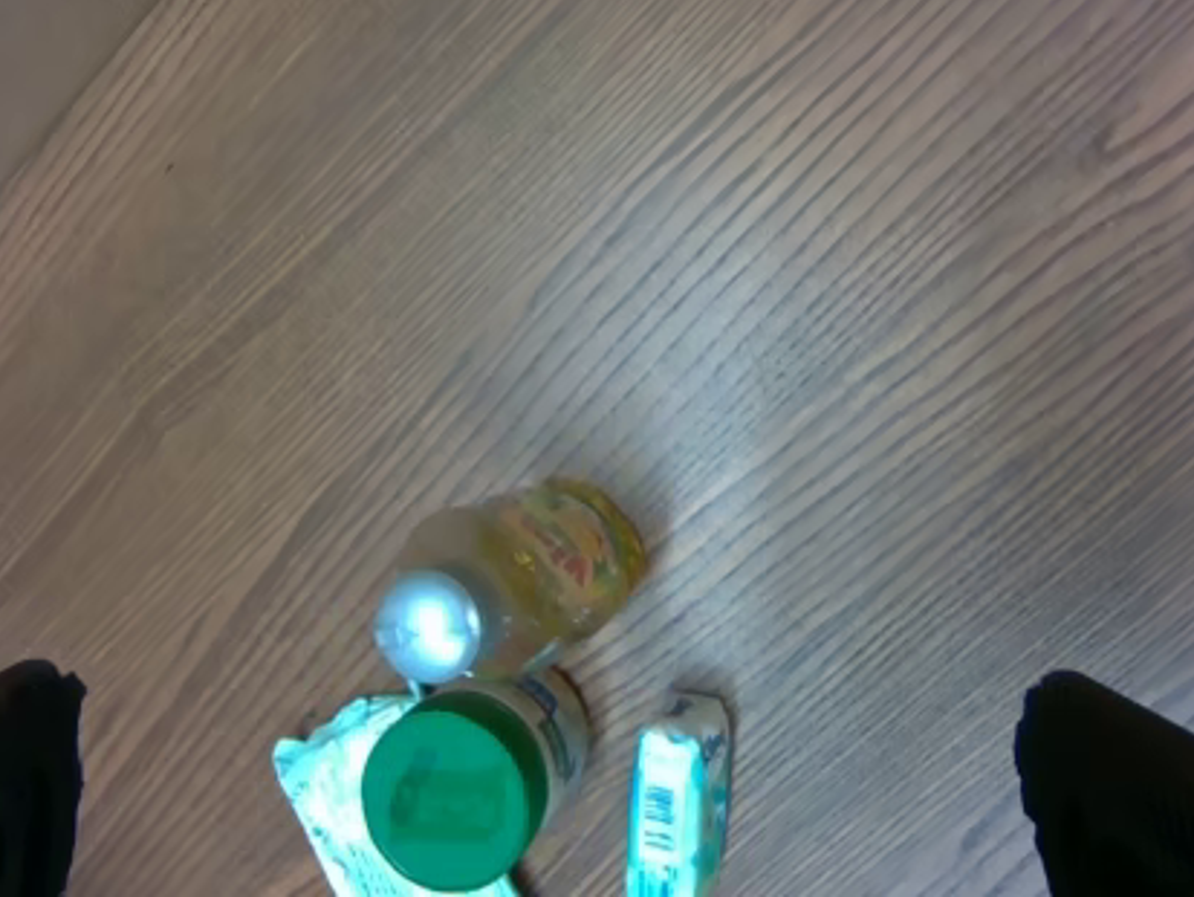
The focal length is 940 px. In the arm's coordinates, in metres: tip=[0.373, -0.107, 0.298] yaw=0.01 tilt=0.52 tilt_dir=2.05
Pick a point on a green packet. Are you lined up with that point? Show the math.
Green packet: at (680, 768)
Going straight down, the gripper lands at: (762, 481)
Gap right in the image ~ -0.026 m
Gap up in the image ~ -0.102 m
Image right, in the arm's axes = (cos(yaw), sin(yaw)) = (cos(0.01), sin(0.01)) = (1.000, 0.010)
Image up, in the arm's axes = (-sin(yaw), cos(yaw)) = (-0.010, 1.000)
Move = gap right * image right + gap up * image up = -0.026 * (1.000, 0.010) + (-0.102) * (-0.010, 1.000) = (-0.025, -0.102) m
New position = tip + move = (0.373, -0.107) + (-0.025, -0.102) = (0.348, -0.209) m
Length of the move = sqrt((-0.025)**2 + (-0.102)**2) = 0.105 m
Lined up (within 0.02 m)? 0.105 >= 0.02, so no
